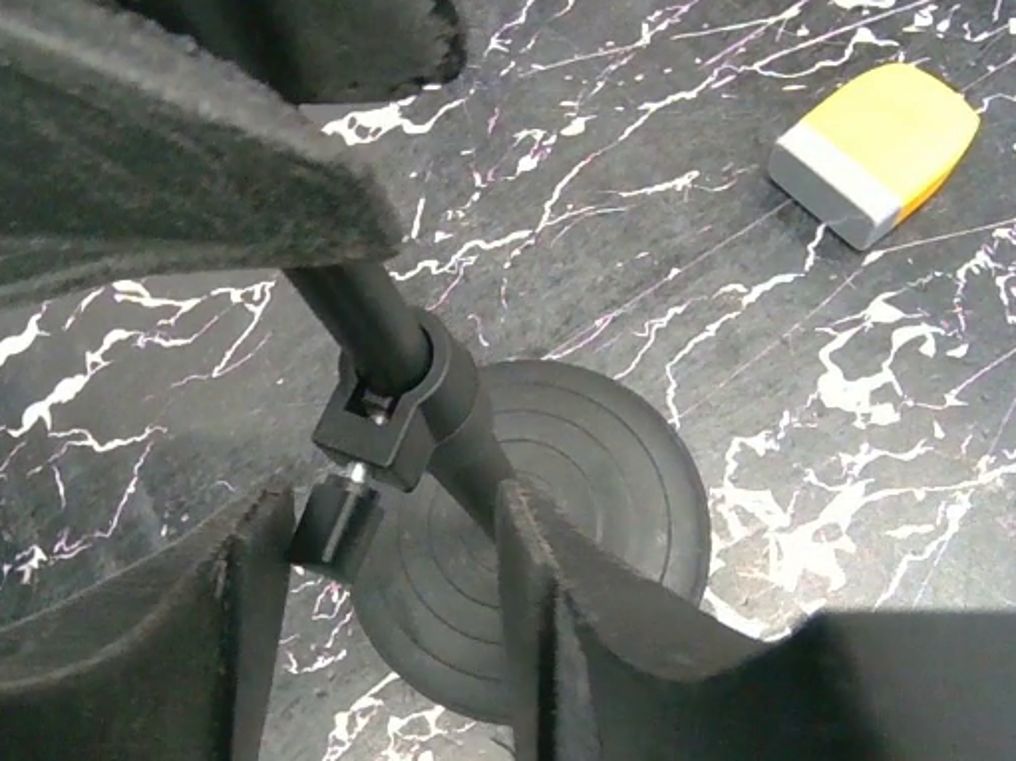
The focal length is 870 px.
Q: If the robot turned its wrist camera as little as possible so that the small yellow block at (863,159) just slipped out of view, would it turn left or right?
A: left
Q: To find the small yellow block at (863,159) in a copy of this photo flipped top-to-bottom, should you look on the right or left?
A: right
